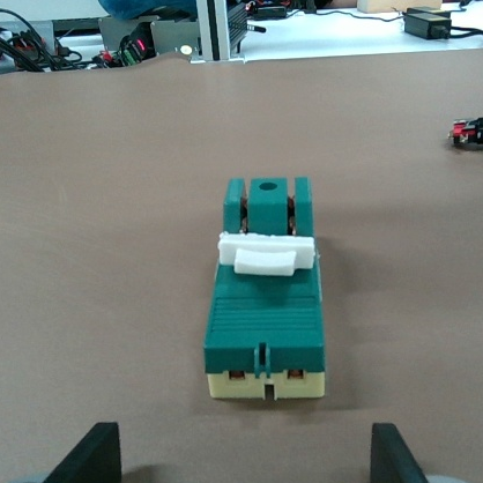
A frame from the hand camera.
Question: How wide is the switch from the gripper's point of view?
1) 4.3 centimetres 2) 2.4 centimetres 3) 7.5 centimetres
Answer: 1) 4.3 centimetres

